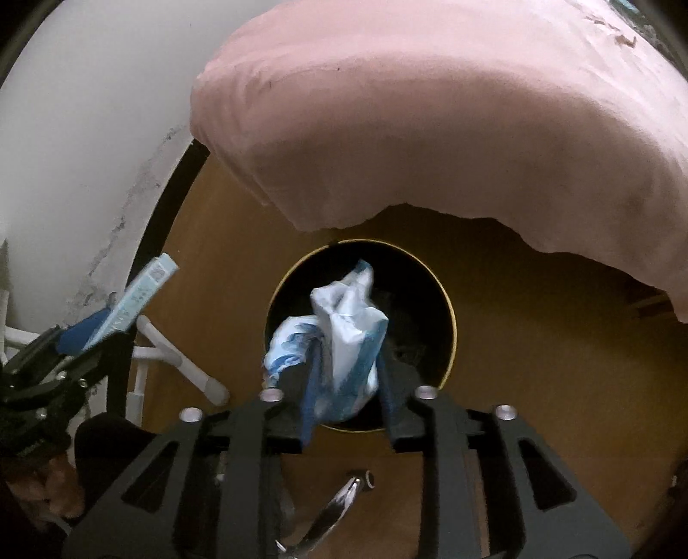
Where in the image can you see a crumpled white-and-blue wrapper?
(344, 327)

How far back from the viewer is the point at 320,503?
0.47 m

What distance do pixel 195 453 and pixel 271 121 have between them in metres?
0.28

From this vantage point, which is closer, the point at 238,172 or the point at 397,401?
the point at 397,401

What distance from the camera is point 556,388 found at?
404 millimetres

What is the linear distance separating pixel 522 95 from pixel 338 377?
0.22 m

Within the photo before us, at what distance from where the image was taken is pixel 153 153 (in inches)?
26.22

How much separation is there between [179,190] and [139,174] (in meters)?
0.19

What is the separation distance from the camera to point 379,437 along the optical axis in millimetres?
487

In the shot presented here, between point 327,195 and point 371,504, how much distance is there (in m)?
0.65

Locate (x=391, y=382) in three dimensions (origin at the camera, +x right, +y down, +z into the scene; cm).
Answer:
(1.6, 3.5, 8.5)

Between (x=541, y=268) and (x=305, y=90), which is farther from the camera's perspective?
(x=541, y=268)

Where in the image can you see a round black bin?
[413,284]

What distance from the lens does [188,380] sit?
650 millimetres

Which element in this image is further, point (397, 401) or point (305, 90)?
point (305, 90)

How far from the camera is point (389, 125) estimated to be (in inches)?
7.46

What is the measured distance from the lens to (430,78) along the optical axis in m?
0.15

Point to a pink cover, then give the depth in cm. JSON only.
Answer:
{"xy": [430, 129], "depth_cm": 17.9}

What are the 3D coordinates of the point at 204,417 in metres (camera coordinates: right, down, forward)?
(-0.043, 0.043, 0.065)

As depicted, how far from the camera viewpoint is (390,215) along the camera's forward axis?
60.1 centimetres
